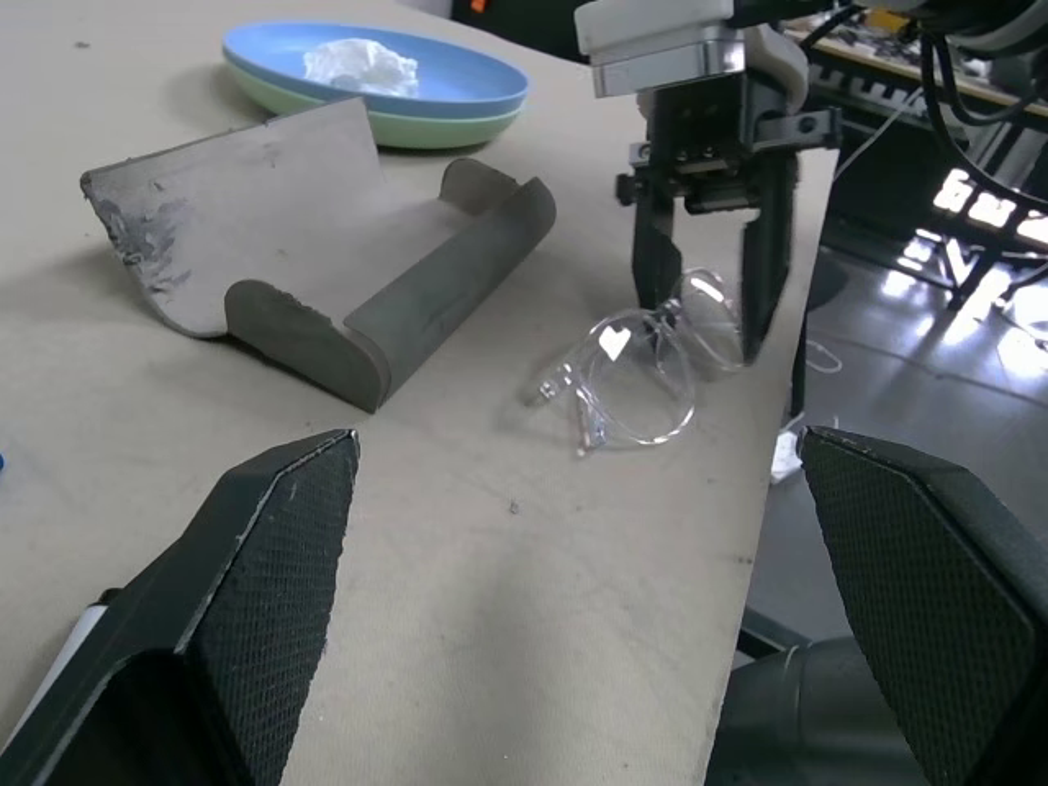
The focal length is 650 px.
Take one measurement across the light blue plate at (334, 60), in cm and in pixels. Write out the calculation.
Actual size ≈ 17.1 cm
Endpoints: (225, 39), (522, 98)
Apparent size = sqrt((522 - 225)^2 + (98 - 39)^2) = 303 px
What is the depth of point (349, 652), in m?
0.137
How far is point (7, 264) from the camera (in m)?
0.212
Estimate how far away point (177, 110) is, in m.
0.346
